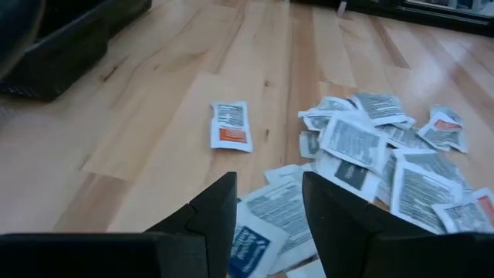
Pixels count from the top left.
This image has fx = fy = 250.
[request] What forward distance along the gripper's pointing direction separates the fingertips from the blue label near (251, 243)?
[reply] 1.5 centimetres
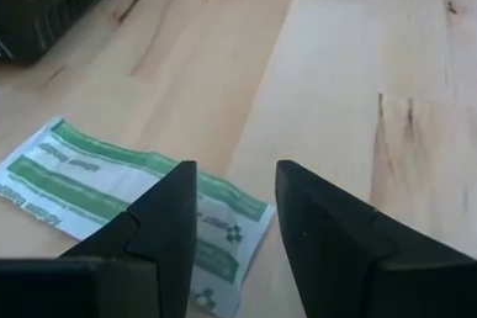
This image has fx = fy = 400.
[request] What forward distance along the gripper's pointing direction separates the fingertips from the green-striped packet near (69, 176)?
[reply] 2.0 centimetres
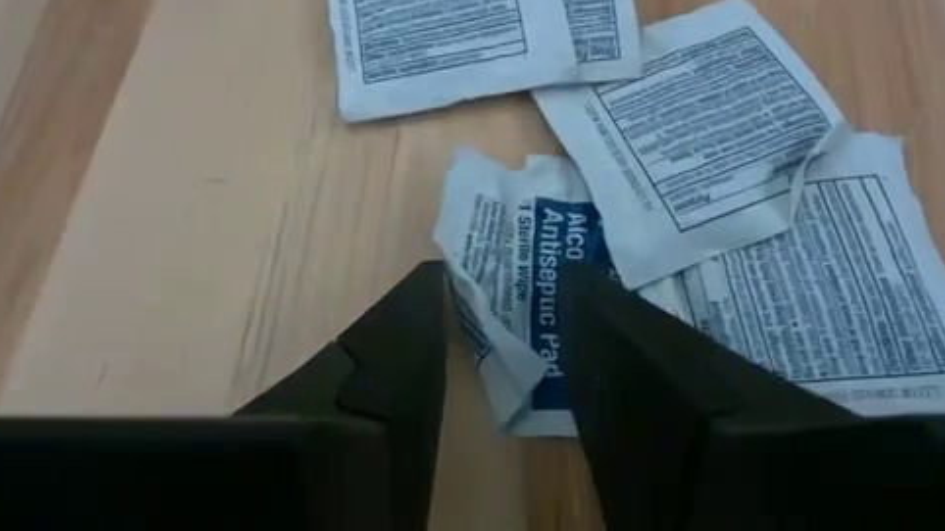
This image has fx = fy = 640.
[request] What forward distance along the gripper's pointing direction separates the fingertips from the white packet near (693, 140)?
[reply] 1.8 centimetres
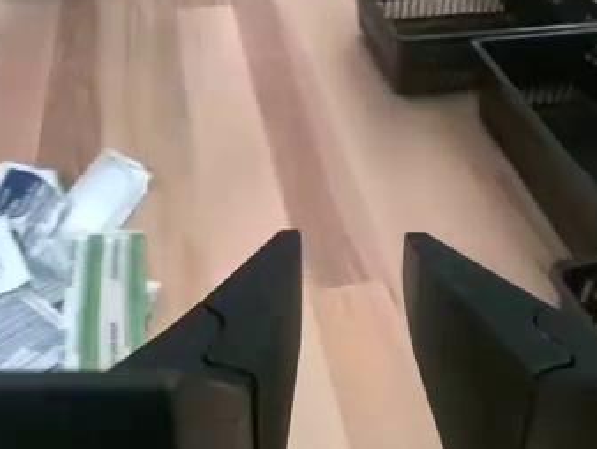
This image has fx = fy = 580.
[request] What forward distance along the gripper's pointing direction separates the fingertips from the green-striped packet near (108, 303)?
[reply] 11.6 centimetres
